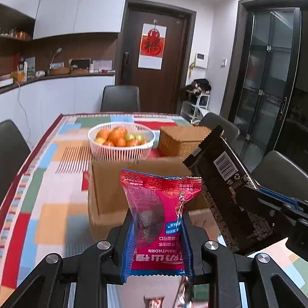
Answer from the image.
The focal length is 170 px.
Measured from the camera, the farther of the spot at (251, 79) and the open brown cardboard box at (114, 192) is the spot at (251, 79).
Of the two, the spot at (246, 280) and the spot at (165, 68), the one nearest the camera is the spot at (246, 280).
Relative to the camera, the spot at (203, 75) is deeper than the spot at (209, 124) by 127 cm.
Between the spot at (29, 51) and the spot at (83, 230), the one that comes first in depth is the spot at (83, 230).
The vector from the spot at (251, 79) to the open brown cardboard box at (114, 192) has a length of 188 cm.
